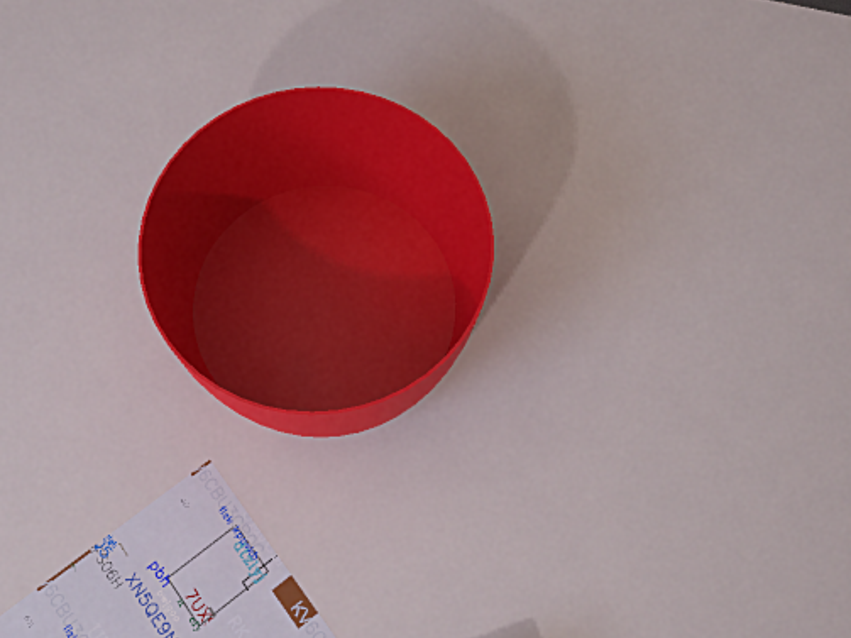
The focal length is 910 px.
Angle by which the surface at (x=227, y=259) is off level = 0°
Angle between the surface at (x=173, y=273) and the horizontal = 83°
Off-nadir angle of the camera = 19°
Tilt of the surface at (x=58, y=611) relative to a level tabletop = 0°
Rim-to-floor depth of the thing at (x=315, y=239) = 10.9 centimeters
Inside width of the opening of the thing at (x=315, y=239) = 19.7 centimeters
